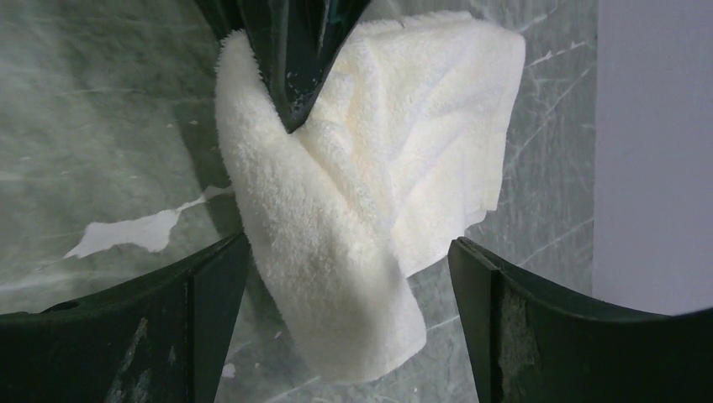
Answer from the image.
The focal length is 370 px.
Question: Find: distance between gripper tips and the towel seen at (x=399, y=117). Give it in inches. Number only.
Answer: 3.3

